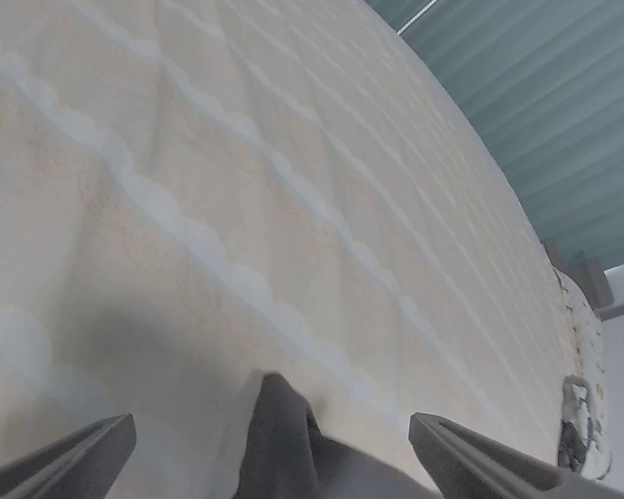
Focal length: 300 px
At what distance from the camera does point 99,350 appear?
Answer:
80 mm
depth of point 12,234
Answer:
72 mm
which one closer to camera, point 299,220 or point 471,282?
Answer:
point 299,220
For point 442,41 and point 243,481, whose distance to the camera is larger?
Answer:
point 442,41
